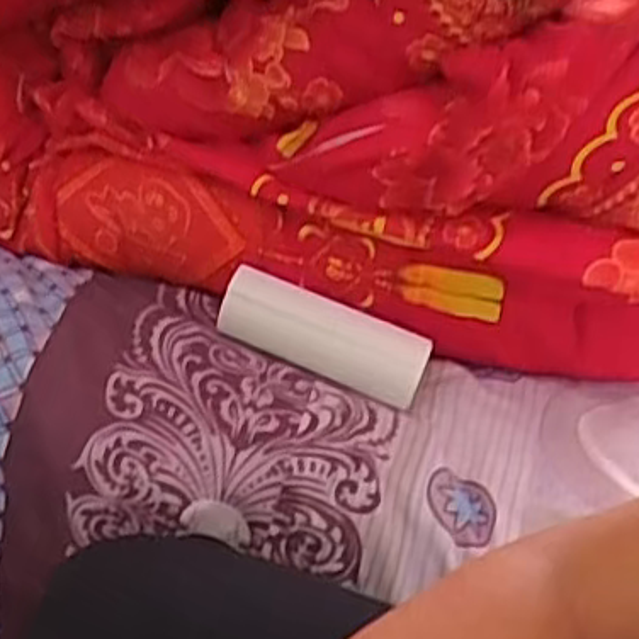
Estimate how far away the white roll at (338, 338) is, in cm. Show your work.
Endpoints: (223, 295), (422, 378)
Real span ≈ 13.9 cm
Apparent span = √((422 − 223)² + (378 − 295)²) = 216 px
Focal length ≈ 1010 px
Distance = focal length × real span ÷ apparent span = 1010 × 13.9 ÷ 216 = 65.0 cm
